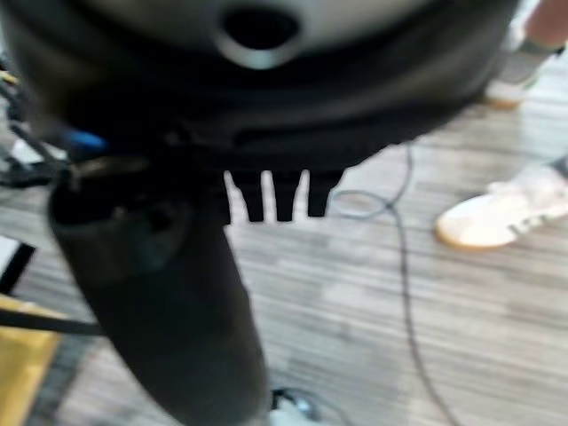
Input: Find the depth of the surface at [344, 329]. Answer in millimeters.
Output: It's 503 mm away.
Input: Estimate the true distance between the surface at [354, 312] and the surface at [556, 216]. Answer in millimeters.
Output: roughly 444 mm
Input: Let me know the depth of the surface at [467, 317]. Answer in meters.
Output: I'd estimate 0.489 m.
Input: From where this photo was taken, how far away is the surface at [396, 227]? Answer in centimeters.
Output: About 57.8 cm.
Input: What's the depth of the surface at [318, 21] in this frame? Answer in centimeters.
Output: That's 4.7 cm.
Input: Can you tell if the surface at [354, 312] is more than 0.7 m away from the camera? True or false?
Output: False.
